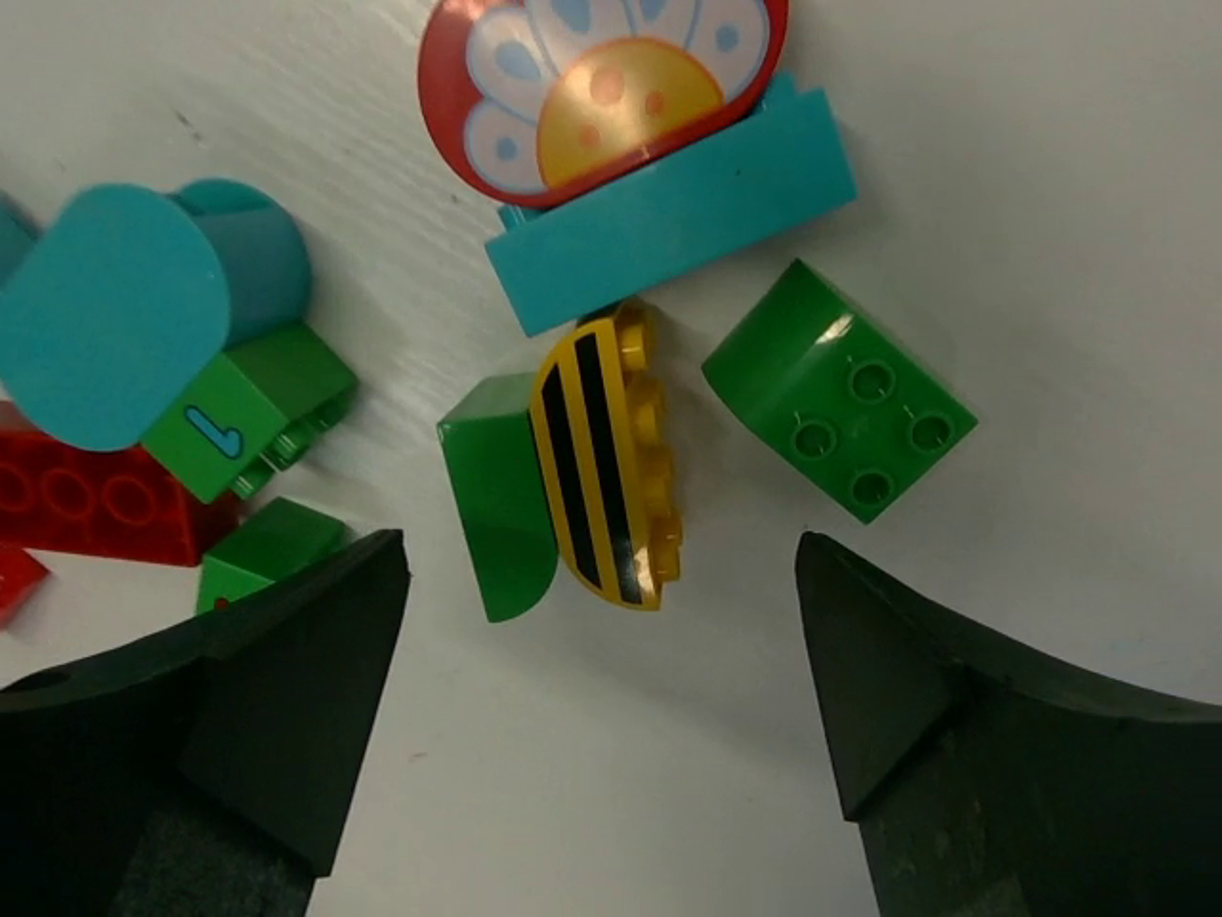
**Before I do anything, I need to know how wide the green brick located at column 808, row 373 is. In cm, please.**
~3.0 cm

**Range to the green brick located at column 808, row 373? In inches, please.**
~5.9 in

